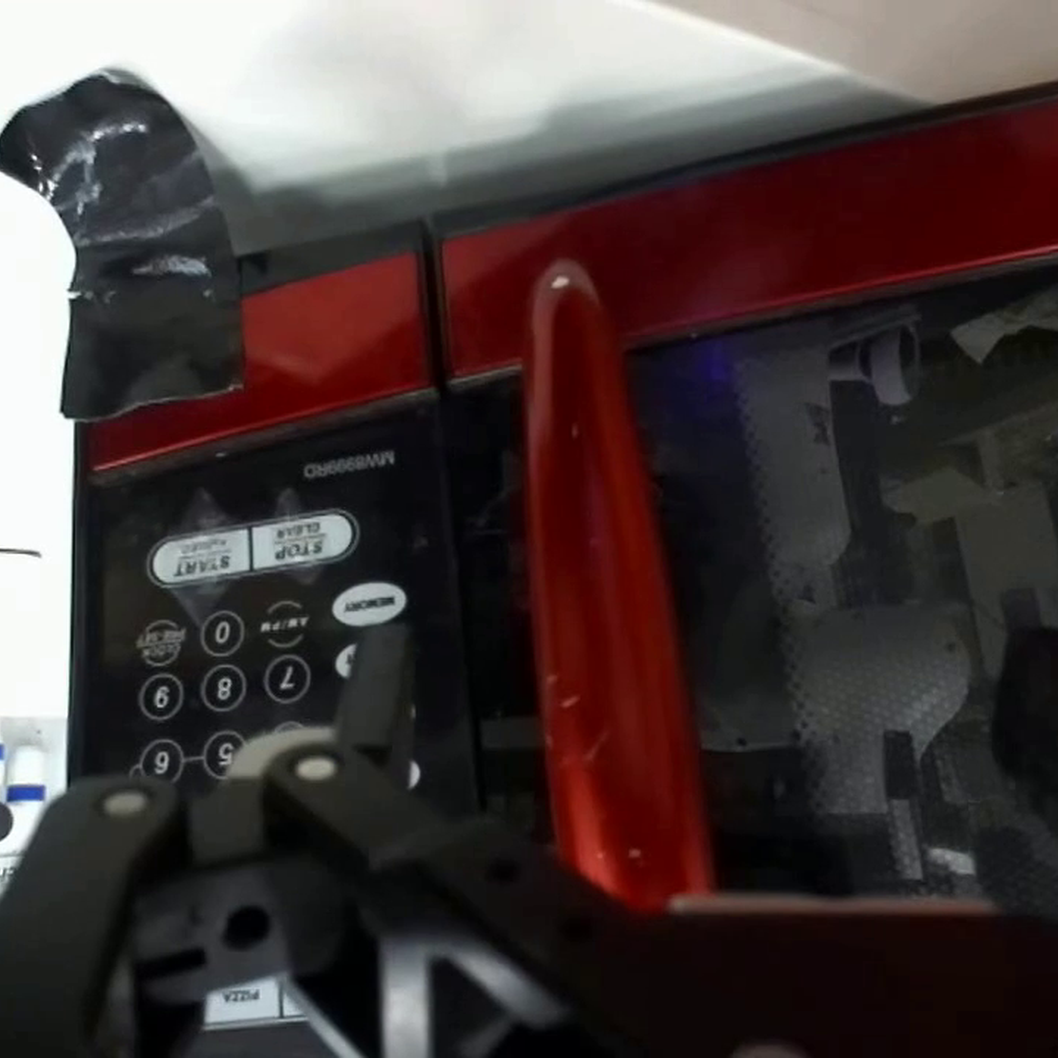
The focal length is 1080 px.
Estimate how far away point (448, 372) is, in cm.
25.4
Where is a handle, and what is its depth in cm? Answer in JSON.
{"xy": [592, 588], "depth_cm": 20.5}
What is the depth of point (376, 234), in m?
0.269
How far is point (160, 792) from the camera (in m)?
0.110
